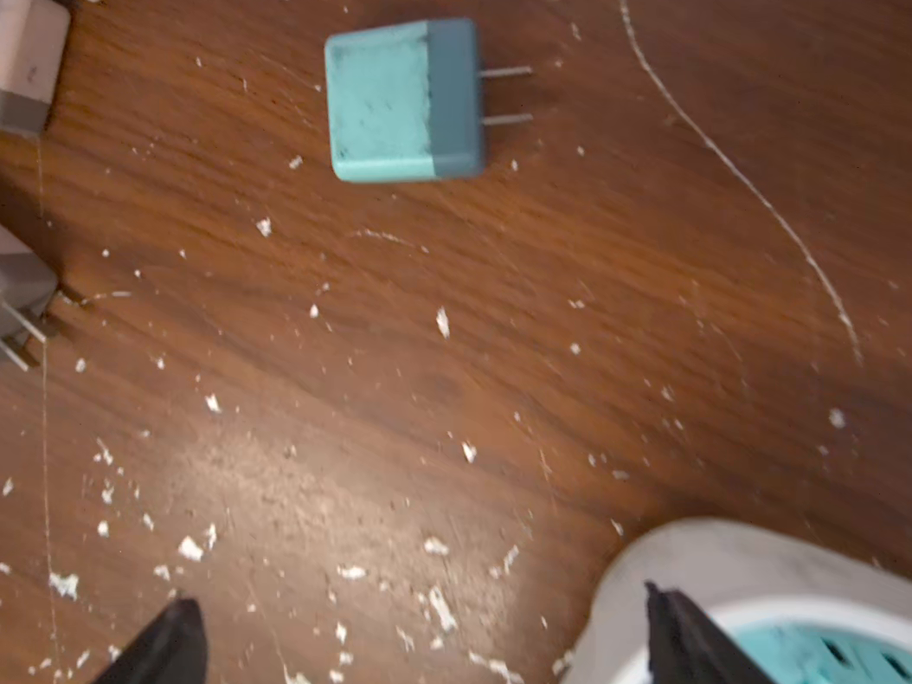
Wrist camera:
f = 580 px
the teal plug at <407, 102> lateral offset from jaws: 0.3 cm right
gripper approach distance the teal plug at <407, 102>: 10.8 cm
